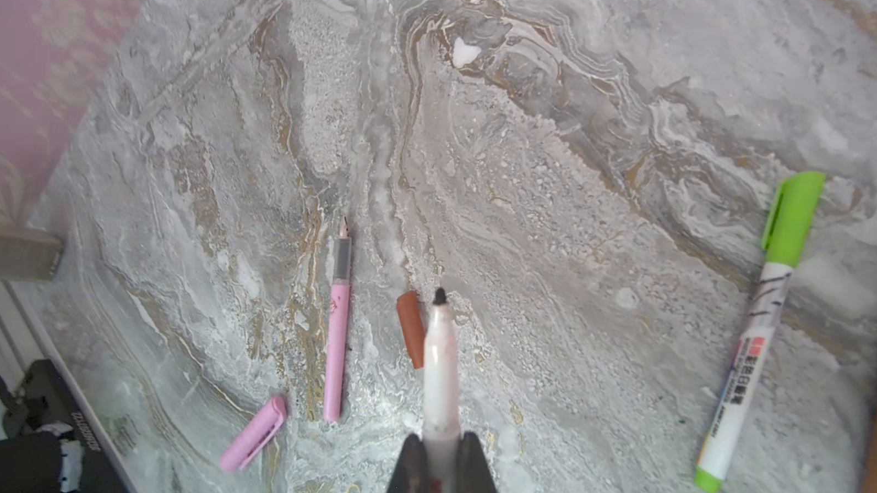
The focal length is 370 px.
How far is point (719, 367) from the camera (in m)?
0.175
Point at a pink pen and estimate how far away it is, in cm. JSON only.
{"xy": [341, 283], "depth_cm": 24.6}
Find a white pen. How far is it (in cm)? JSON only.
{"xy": [440, 342], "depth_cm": 9.1}
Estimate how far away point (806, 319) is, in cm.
16.7
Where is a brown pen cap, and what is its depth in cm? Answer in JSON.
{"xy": [410, 319], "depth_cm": 22.5}
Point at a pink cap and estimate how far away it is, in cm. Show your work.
Pixel: (263, 425)
Endpoints: (225, 470), (285, 402)
Size in pixels = sqrt((285 - 225)**2 + (470 - 402)**2) = 91 px
True size ~ 6.0 cm
Distance from the camera = focal length * true size / size in pixels = 370 * 6.0 / 91 = 24.4 cm
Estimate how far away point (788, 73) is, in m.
0.185
